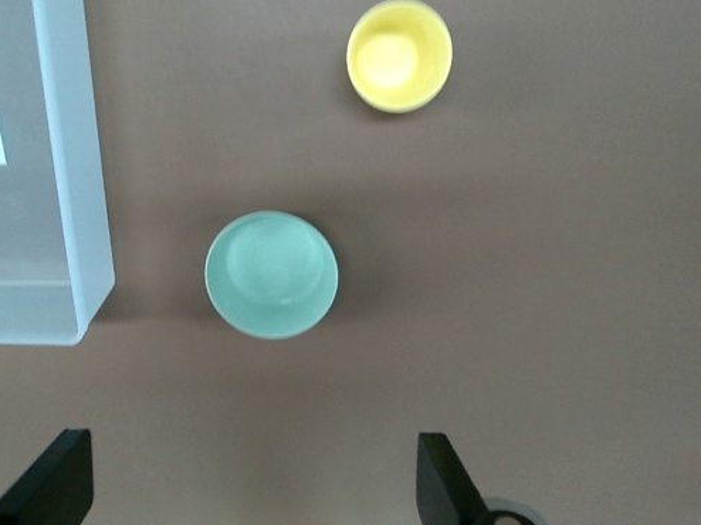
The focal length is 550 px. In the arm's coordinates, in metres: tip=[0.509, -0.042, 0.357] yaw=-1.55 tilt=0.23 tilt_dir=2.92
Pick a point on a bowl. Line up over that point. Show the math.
Bowl: at (271, 274)
Where the gripper would land: (302, 176)
Error right in the image: about -0.032 m
Error up in the image: about -0.094 m
Image right, in the arm's axes = (cos(yaw), sin(yaw)) = (cos(-1.55), sin(-1.55)) = (0.021, -1.000)
Image up, in the arm's axes = (-sin(yaw), cos(yaw)) = (1.000, 0.021)
Move = error right * image right + error up * image up = -0.032 * (0.021, -1.000) + (-0.094) * (1.000, 0.021) = (-0.095, 0.030) m
Goal = tip + move = (0.509, -0.042) + (-0.095, 0.030) = (0.414, -0.012) m
Distance to move = sqrt((-0.095)^2 + 0.030^2) = 0.100 m
Lined up before moving (within 0.02 m)? 0.100 >= 0.02, so no
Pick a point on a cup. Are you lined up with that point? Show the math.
Cup: at (398, 56)
Where the gripper would land: (302, 176)
Error right in the image: about 0.085 m
Error up in the image: about 0.108 m
Image right, in the arm's axes = (cos(yaw), sin(yaw)) = (cos(-1.55), sin(-1.55)) = (0.021, -1.000)
Image up, in the arm's axes = (-sin(yaw), cos(yaw)) = (1.000, 0.021)
Move = error right * image right + error up * image up = 0.085 * (0.021, -1.000) + 0.108 * (1.000, 0.021) = (0.110, -0.083) m
Goal = tip + move = (0.509, -0.042) + (0.110, -0.083) = (0.619, -0.125) m
Distance to move = sqrt(0.110^2 + (-0.083)^2) = 0.138 m
Lined up (within 0.02 m)? 0.138 >= 0.02, so no
